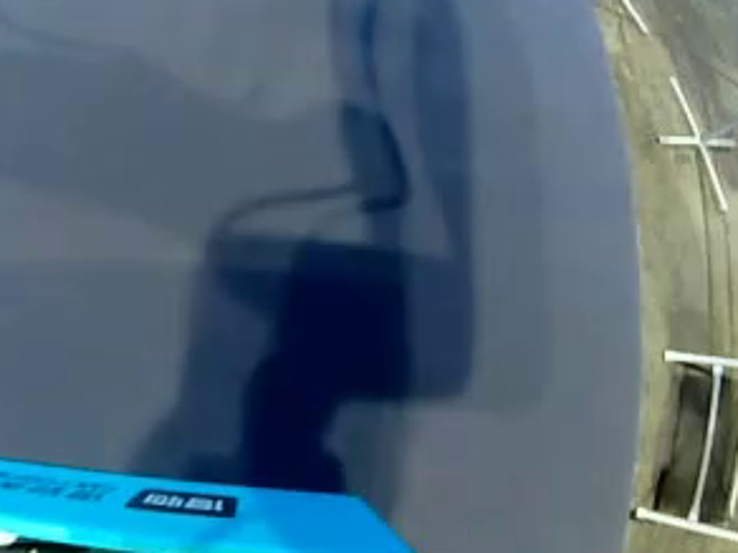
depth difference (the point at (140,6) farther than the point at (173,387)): 6 cm.
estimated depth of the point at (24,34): 37 cm.
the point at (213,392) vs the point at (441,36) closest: The point at (213,392).
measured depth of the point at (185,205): 36 cm.
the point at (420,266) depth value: 38 cm.
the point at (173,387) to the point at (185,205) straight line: 13 cm.
